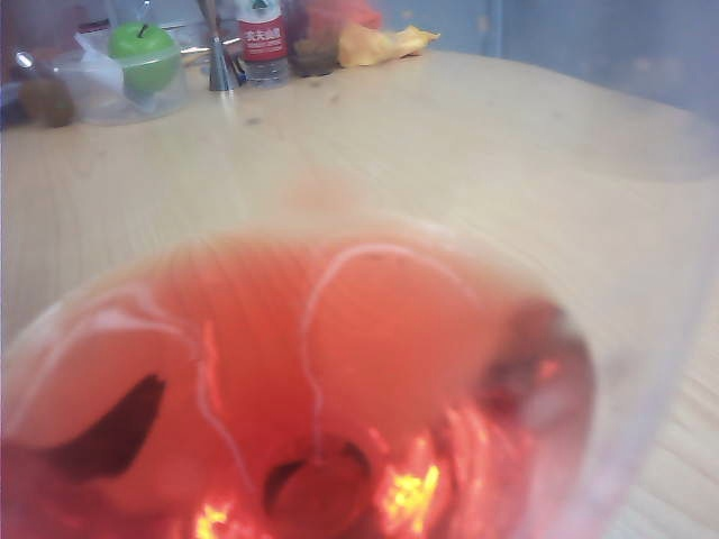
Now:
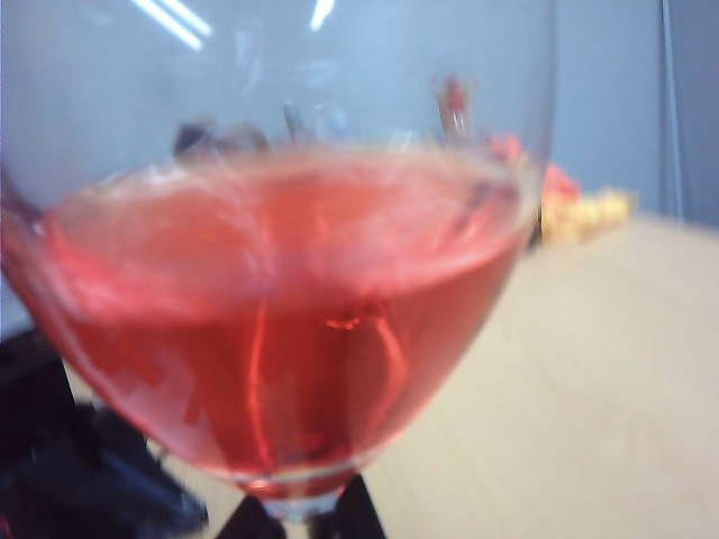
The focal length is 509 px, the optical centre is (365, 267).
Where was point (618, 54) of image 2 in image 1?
out of view
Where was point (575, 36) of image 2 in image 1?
out of view
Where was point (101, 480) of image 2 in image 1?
out of view
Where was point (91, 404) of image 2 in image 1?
out of view
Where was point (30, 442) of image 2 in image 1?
out of view
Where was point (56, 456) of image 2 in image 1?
out of view
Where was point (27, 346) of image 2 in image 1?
out of view
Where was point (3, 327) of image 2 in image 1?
out of view
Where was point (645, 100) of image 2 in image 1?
out of view
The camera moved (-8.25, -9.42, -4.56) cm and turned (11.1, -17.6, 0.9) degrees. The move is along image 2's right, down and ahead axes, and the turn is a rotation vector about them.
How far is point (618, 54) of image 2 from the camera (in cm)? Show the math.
Match in image 1: out of view, so can't triangulate
Estimated depth ~ 164.4 cm
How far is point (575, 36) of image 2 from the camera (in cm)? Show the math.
Match in image 1: out of view, so can't triangulate
Estimated depth ~ 154.6 cm
